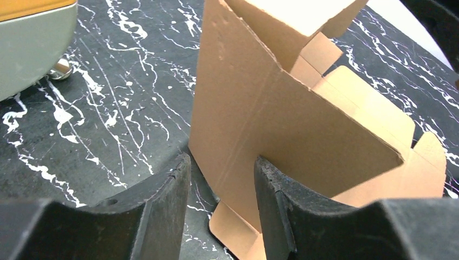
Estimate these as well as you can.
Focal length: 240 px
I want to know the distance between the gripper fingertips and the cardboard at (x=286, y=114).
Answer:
0.052 m
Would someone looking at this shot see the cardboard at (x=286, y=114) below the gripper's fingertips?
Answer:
no
